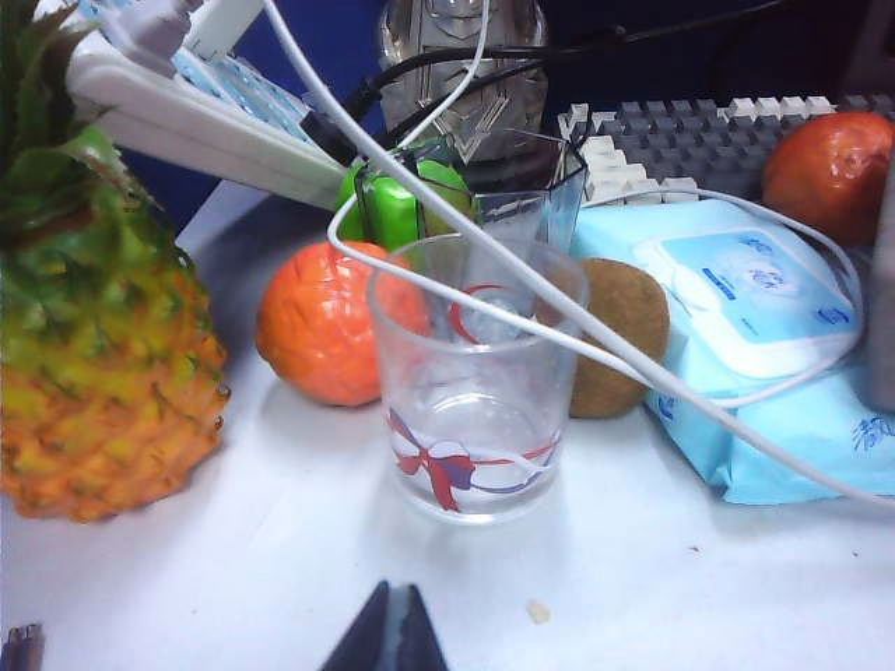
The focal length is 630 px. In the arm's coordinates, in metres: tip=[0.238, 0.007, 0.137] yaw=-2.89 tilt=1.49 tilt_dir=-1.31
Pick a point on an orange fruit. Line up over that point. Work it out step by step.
Orange fruit: at (319, 322)
Going straight down, the gripper lands: below the picture
Gap right in the picture ≈ -0.054 m
Gap up in the picture ≈ 0.163 m
Picture right, in the arm's axes = (cos(yaw), sin(yaw)) = (cos(-2.89), sin(-2.89)) = (-0.969, -0.249)
Picture up, in the arm's axes = (-sin(yaw), cos(yaw)) = (0.249, -0.969)
Move = gap right * picture right + gap up * picture up = -0.054 * (-0.969, -0.249) + 0.163 * (0.249, -0.969) = (0.093, -0.145) m
Target = tip + move = (0.238, 0.007) + (0.093, -0.145) = (0.331, -0.138) m
Distance to move = sqrt(0.093^2 + (-0.145)^2) = 0.172 m
Lined up before moving (within 0.02 m)? 0.172 >= 0.02, so no
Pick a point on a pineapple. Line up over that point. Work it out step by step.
Pineapple: at (98, 309)
Going straight down, the gripper lands: below the picture
Gap right in the picture ≈ -0.110 m
Gap up in the picture ≈ 0.117 m
Picture right, in the arm's axes = (cos(yaw), sin(yaw)) = (cos(-2.89), sin(-2.89)) = (-0.969, -0.249)
Picture up, in the arm's axes = (-sin(yaw), cos(yaw)) = (0.249, -0.969)
Move = gap right * picture right + gap up * picture up = -0.110 * (-0.969, -0.249) + 0.117 * (0.249, -0.969) = (0.136, -0.086) m
Target = tip + move = (0.238, 0.007) + (0.136, -0.086) = (0.374, -0.079) m
Distance to move = sqrt(0.136^2 + (-0.086)^2) = 0.161 m
Lined up before moving (within 0.02 m)? 0.161 >= 0.02, so no
